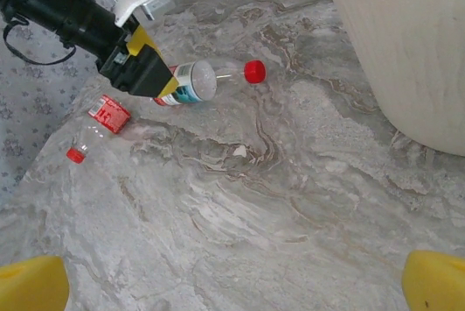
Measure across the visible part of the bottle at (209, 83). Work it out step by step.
True span ≈ 6.3 cm
Edges: (205, 59), (212, 98)
Apparent span = sqrt((212 - 205)^2 + (98 - 59)^2) = 40 px
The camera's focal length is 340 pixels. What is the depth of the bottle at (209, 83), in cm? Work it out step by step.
Depth = focal length * true span / apparent span = 340 * 6.3 / 40 = 53.5 cm
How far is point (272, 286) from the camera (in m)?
0.35
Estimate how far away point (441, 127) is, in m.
0.30
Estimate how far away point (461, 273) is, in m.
0.07
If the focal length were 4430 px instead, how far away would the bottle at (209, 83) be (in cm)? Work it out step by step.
Depth = focal length * true span / apparent span = 4430 * 6.3 / 40 = 697.7 cm
